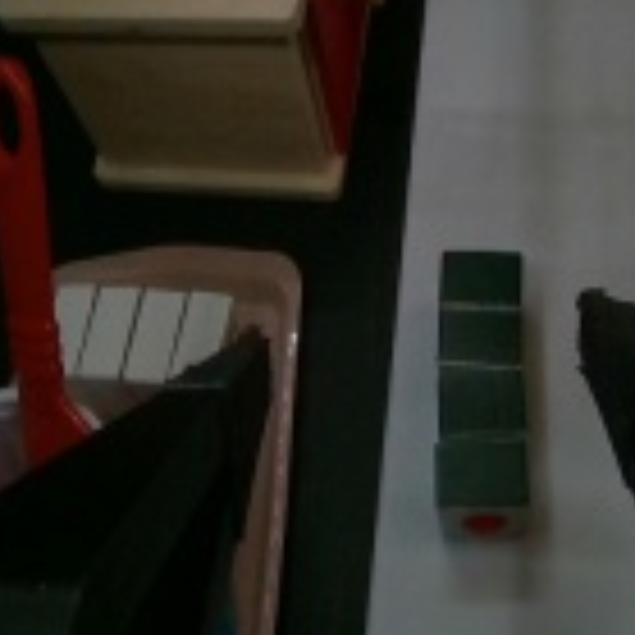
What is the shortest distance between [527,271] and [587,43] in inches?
4.96

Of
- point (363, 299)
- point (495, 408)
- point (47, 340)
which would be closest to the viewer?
point (47, 340)

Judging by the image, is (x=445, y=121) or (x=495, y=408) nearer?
(x=495, y=408)

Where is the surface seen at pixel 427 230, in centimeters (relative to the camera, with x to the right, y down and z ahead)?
(5.9, -3.5, 38.3)

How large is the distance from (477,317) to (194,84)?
168 mm

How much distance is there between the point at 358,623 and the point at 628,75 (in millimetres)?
269

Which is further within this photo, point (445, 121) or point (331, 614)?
point (445, 121)

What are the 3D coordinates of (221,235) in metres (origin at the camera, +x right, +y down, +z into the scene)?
(-0.053, -0.035, 0.414)

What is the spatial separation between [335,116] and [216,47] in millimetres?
77

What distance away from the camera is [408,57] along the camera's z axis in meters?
0.432

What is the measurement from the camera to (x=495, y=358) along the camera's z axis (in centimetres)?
30.2

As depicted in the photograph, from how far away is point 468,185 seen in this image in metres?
0.388

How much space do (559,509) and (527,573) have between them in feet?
0.085

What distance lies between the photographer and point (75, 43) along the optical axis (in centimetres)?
36.1

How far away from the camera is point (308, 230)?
402mm

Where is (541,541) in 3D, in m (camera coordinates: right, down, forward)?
(0.099, 0.074, 0.314)

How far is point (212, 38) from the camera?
13.33 inches

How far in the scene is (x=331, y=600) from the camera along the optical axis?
12.88 inches

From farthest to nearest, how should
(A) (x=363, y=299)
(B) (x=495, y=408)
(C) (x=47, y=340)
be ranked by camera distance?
(A) (x=363, y=299)
(B) (x=495, y=408)
(C) (x=47, y=340)

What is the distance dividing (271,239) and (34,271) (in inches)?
6.99

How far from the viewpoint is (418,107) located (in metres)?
0.415

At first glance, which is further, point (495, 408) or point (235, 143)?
point (235, 143)

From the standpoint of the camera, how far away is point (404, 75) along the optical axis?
1.401 feet
